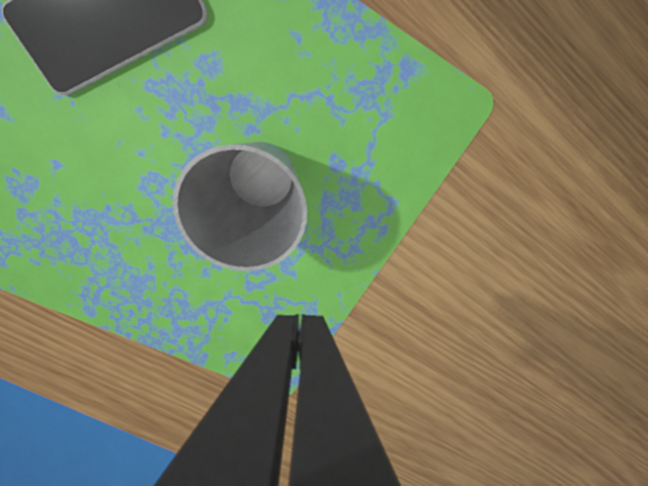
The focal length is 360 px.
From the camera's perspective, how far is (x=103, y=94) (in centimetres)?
30.8

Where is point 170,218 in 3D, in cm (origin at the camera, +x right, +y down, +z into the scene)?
(-15.2, -2.5, 35.5)

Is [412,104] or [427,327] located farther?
[427,327]

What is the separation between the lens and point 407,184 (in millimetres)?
346

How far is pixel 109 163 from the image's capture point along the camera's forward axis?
0.332 m

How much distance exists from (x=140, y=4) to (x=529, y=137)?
1.134ft

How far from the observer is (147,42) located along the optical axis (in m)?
0.285

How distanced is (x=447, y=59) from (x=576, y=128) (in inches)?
5.49

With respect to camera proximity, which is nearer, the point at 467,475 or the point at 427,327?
the point at 427,327

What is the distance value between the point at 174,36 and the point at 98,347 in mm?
350

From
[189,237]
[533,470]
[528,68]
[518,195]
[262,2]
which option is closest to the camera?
[189,237]

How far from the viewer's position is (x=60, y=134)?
0.320 metres

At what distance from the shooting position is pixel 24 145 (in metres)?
0.324

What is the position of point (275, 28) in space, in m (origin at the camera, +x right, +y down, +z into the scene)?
(-0.039, -0.173, 0.290)

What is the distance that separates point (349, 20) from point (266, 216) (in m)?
0.176

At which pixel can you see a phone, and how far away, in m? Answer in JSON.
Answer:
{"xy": [96, 34], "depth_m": 0.282}

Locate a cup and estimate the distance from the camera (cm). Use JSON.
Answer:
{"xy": [241, 206], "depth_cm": 33.5}

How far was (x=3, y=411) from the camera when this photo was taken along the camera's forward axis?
1.278 metres

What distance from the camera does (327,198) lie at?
35.0 centimetres
